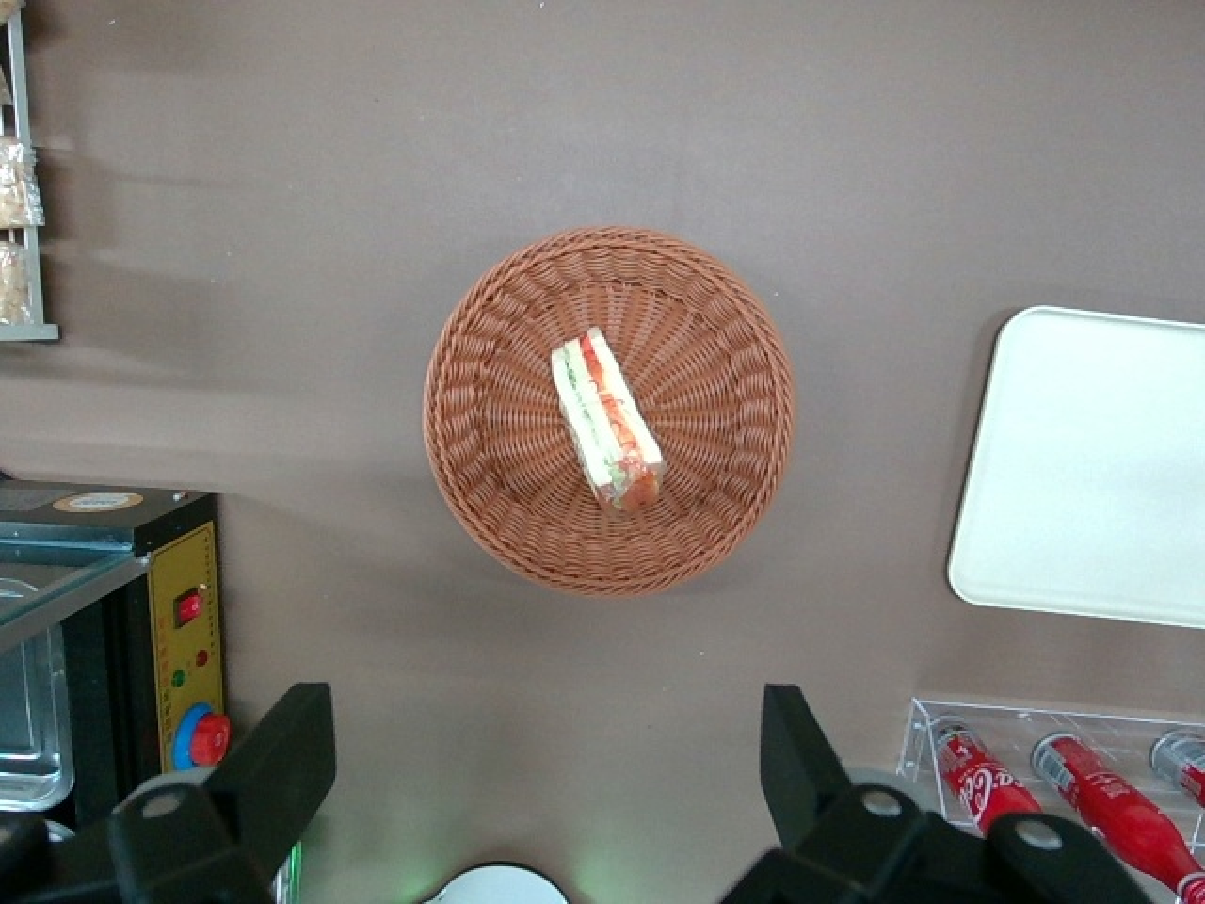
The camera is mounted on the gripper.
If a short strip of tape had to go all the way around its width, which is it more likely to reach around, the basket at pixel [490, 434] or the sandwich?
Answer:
the sandwich
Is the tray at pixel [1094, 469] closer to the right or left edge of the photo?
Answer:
right
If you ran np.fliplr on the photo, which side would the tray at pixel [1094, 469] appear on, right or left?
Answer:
left
